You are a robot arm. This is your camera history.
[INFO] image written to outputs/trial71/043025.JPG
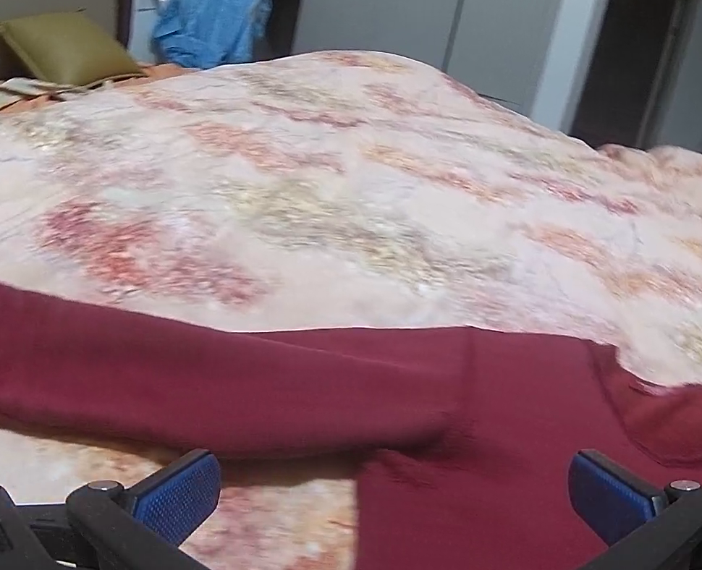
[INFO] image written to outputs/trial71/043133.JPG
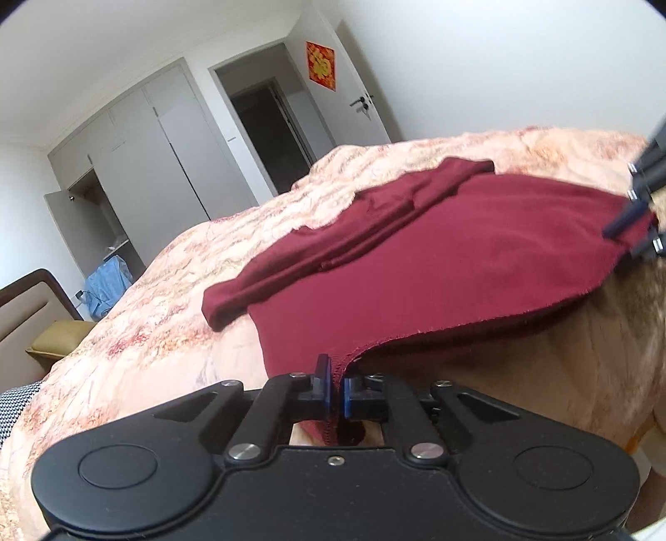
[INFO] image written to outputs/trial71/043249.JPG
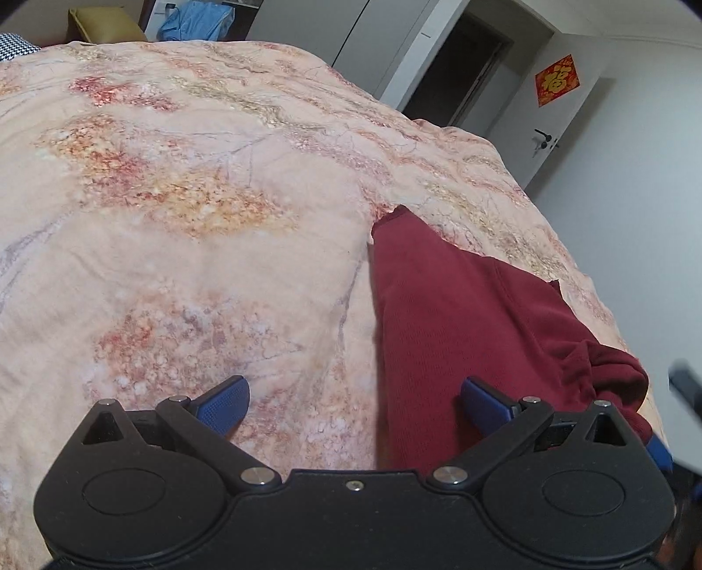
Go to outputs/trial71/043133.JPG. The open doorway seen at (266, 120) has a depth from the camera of 4.05 m.
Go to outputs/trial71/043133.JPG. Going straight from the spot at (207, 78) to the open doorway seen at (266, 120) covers 1.76 m.
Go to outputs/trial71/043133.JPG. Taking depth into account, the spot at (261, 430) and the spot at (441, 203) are 0.39 m apart.
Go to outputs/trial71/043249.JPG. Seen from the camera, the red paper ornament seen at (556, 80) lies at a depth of 1.72 m.
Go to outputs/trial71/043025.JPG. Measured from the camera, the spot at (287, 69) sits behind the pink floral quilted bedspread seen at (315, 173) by 0.64 m.
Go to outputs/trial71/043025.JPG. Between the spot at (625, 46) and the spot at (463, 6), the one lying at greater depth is the spot at (625, 46).
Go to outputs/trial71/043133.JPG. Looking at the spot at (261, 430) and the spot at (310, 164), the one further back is the spot at (310, 164).
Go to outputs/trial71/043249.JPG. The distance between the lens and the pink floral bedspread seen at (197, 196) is 0.23 m.
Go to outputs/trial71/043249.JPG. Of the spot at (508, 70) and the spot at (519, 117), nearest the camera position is the spot at (519, 117).
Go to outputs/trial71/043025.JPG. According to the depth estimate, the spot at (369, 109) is 1.19 m from the camera.
